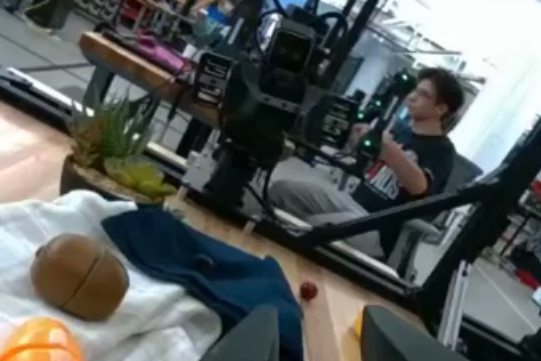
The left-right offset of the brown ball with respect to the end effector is 15.1 cm to the left.
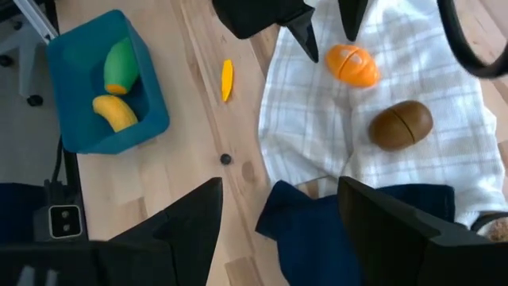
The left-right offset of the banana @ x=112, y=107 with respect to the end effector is 22.1 cm to the left.
